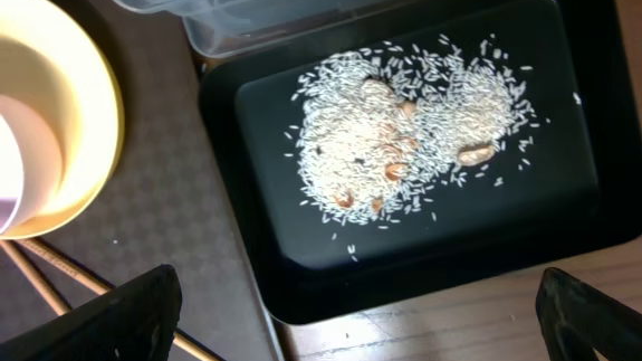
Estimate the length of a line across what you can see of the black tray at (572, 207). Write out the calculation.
Real size ≈ 27.4 cm
Edges: (229, 194), (631, 91)
Size in pixels = √((631 - 229)² + (194 - 91)²) = 415 px
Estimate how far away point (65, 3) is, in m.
0.271
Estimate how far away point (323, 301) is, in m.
0.273
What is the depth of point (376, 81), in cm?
26.4
